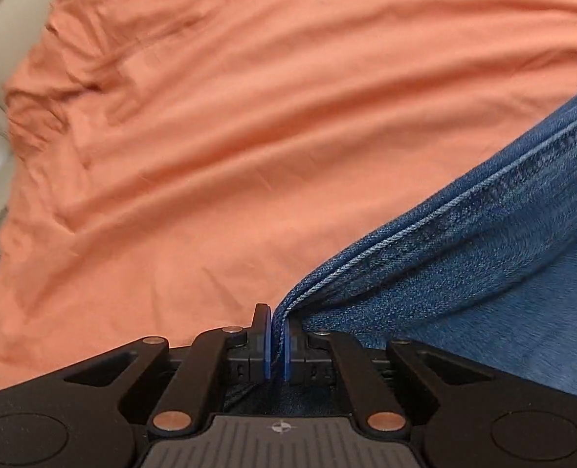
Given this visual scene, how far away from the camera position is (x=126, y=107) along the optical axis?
34.9 cm

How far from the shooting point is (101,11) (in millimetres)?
523

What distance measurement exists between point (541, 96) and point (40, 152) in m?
0.610

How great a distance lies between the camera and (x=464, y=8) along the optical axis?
0.214m

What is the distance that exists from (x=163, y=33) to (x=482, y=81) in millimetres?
413

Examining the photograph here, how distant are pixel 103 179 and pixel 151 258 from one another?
11.1 cm

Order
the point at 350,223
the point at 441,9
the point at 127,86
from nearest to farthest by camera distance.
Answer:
1. the point at 350,223
2. the point at 441,9
3. the point at 127,86

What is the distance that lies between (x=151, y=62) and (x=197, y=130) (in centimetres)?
20.9

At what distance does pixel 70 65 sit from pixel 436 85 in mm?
664

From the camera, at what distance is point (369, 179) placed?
0.610 ft

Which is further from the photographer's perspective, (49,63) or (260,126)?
(49,63)

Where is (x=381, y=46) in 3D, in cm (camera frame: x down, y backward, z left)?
(-12.8, -22.0, -6.4)

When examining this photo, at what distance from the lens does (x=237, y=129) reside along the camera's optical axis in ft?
0.786

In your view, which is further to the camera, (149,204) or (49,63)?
(49,63)

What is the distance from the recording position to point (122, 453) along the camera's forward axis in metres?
0.048

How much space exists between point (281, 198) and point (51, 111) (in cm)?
54.8

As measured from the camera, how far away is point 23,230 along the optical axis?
0.318 meters

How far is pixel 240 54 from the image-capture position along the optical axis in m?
0.282

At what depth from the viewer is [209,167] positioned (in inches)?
9.43

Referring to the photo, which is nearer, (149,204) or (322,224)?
(322,224)

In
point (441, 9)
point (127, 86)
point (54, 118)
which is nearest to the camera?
point (441, 9)

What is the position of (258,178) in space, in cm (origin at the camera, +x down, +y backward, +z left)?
(-3.3, -21.7, 1.8)

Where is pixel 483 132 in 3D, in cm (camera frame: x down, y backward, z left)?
(-5.3, -16.7, -10.3)
